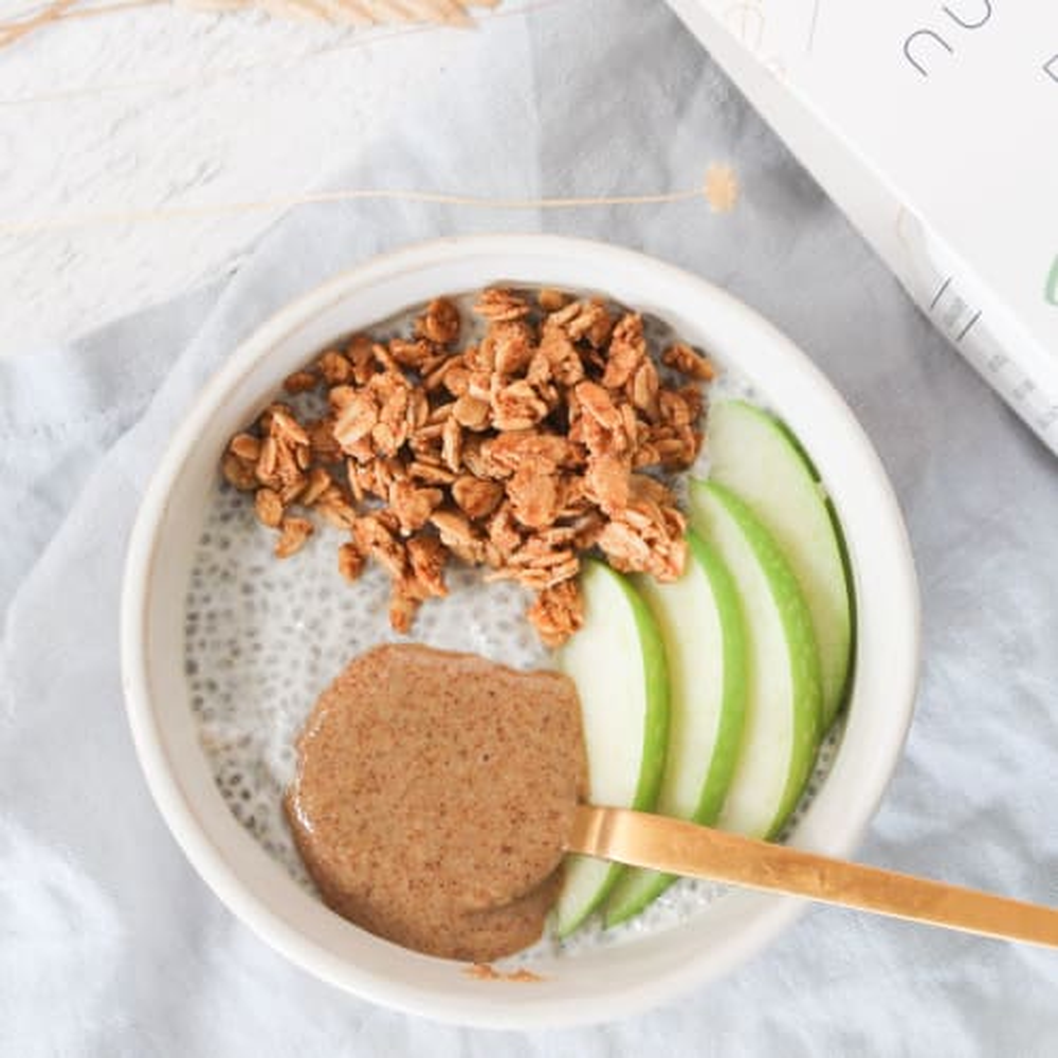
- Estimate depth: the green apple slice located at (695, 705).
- Estimated at 16.9in.
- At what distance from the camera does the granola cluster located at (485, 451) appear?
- 17.1in.
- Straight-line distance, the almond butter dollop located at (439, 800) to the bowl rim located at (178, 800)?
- ~1.9in
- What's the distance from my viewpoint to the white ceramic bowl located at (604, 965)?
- Depth: 16.7in.
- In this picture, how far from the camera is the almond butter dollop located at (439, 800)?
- Roughly 16.8in from the viewpoint.
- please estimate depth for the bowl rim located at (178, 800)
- That's 16.5in.
